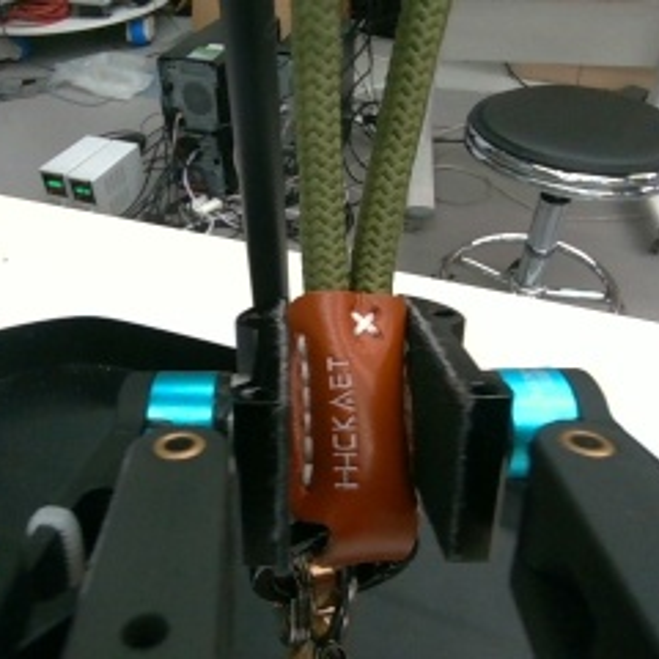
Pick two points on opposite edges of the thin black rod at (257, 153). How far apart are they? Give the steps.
True span ≈ 1.1 cm
Edges: (238, 155), (282, 151)
Span in pixels = √((282 − 238)² + (155 − 151)²) = 44 px
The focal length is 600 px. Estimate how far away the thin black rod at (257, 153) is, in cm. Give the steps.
Distance from the camera = focal length × true span / span in pixels = 600 × 1.1 / 44 = 15.0 cm
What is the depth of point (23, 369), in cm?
26.0
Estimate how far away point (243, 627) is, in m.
0.186
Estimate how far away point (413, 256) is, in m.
1.430
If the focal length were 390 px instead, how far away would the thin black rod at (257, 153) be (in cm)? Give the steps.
Distance from the camera = focal length × true span / span in pixels = 390 × 1.1 / 44 = 9.8 cm
